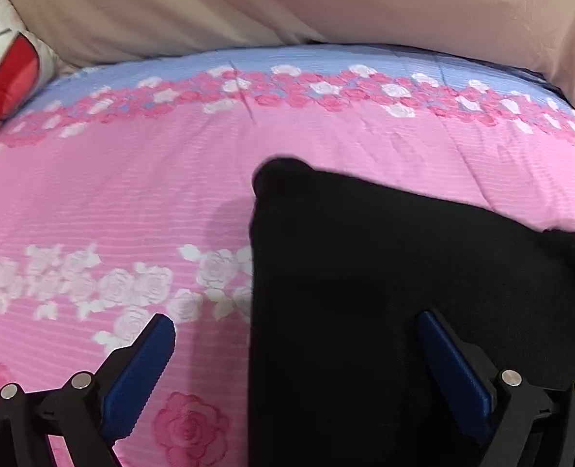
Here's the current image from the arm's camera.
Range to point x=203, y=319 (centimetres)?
15.0
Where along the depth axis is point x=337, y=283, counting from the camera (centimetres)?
13.4
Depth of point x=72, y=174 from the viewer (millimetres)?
234
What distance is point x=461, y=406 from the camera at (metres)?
0.070
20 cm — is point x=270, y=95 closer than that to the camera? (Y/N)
N
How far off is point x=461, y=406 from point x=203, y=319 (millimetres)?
127
